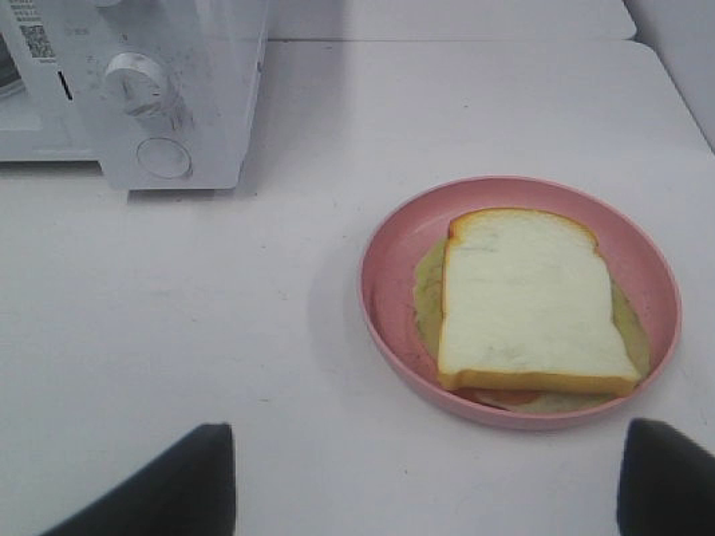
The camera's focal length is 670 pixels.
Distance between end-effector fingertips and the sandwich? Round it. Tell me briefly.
Measured from the fingertips, the sandwich is 11 inches away.

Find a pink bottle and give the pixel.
I don't see any pink bottle in this image.

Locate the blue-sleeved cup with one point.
I don't see a blue-sleeved cup.

